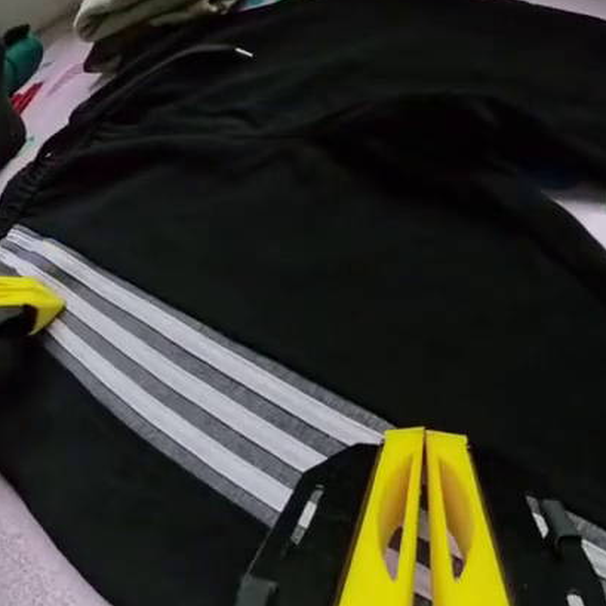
[request] What's the z-distance of the point at (119, 314) from the camera? Roughly is fine.
[reply] 10 inches
[request] depth from camera for the point at (384, 212)
Roughly is fine.
[reply] 9 inches
[request] Judging from the image, how far is the point at (587, 211) from the point at (119, 314)? Roughly is fine.
[reply] 11 inches
[request] Please give distance of the point at (461, 391) from the point at (104, 473). Roughly is fine.
[reply] 7 inches
